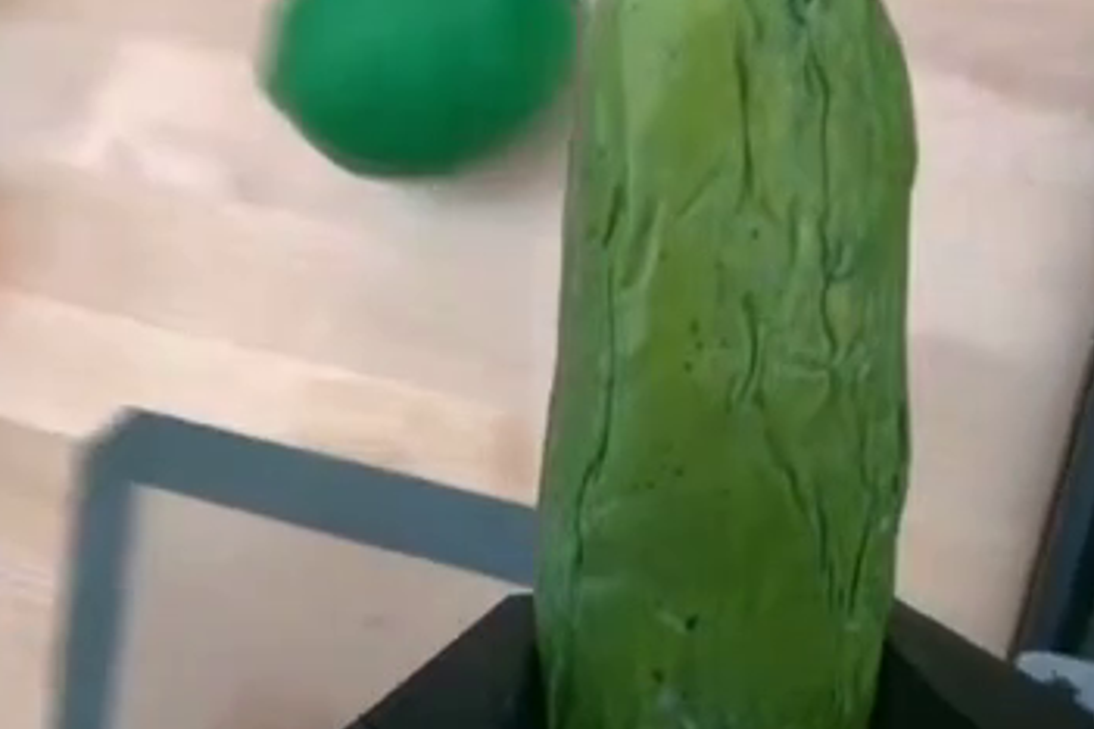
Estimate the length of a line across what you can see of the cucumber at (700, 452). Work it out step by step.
Real size ≈ 3.1 cm
Edge pixels: (545, 444), (909, 464)
Size in the image = √((909 - 545)² + (464 - 444)²) = 365 px
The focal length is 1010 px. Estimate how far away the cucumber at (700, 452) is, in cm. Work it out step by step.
Depth = focal length × real size / size in the image = 1010 × 3.1 / 365 = 8.6 cm
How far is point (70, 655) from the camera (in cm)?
37.0
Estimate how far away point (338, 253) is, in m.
0.324
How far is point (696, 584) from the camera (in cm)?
8.5
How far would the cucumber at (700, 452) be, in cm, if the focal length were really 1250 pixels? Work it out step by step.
Depth = focal length × real size / size in the image = 1250 × 3.1 / 365 = 10.6 cm
